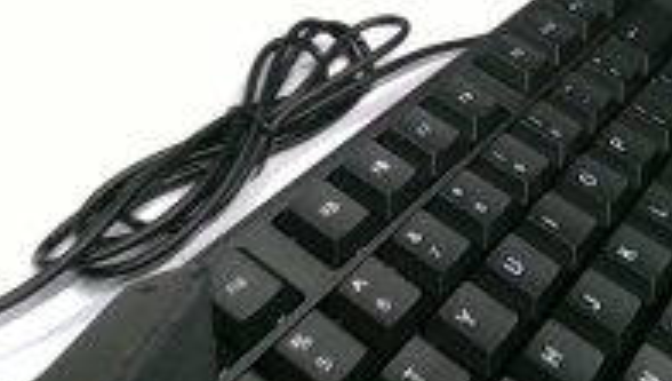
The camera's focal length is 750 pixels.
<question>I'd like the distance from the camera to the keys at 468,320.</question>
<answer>Its depth is about 6.0 in.</answer>
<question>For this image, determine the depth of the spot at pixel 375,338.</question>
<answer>It's about 5.9 in away.</answer>
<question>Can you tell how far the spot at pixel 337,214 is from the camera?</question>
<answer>Around 6.6 in.</answer>
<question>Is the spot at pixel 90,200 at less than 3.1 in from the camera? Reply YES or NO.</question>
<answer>NO.</answer>
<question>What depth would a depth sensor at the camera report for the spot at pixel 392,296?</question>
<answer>I'd estimate 6.1 in.</answer>
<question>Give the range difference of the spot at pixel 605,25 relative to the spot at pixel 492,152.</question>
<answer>2.1 in farther.</answer>
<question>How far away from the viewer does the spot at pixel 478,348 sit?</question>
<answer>About 5.9 in from the camera.</answer>
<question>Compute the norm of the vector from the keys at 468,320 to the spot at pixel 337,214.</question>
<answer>About 1.5 in apart.</answer>
